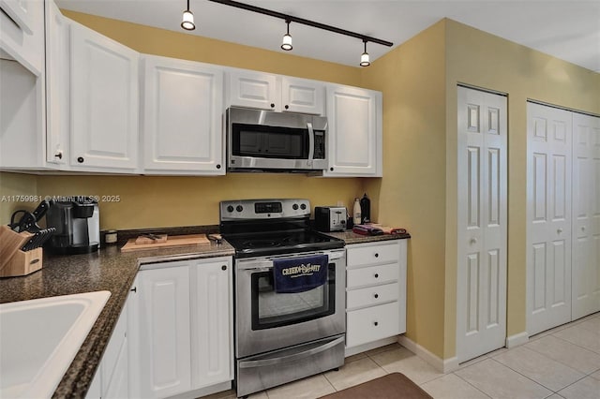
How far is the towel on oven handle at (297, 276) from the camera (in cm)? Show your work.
Edges: (273, 277), (327, 271)
Actual size ≈ 37.1 cm
Apparent size = √((327 − 273)² + (277 − 271)²) = 54 px
Focal length ≈ 290 px
Distance from the camera = focal length × actual size ÷ apparent size = 290 × 37.1 ÷ 54 = 199.2 cm
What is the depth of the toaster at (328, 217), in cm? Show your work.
Edges: (314, 218), (347, 218)
Actual size ≈ 29.7 cm
Apparent size = 347 − 314 = 33 px
Distance from the camera = focal length × actual size ÷ apparent size = 290 × 29.7 ÷ 33 = 261.0 cm
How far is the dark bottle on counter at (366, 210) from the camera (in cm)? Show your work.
Edges: (364, 193), (366, 223)
Actual size ≈ 29.8 cm
Apparent size = √((366 − 364)² + (223 − 193)²) = 30 px
Distance from the camera = focal length × actual size ÷ apparent size = 290 × 29.8 ÷ 30 = 288.1 cm
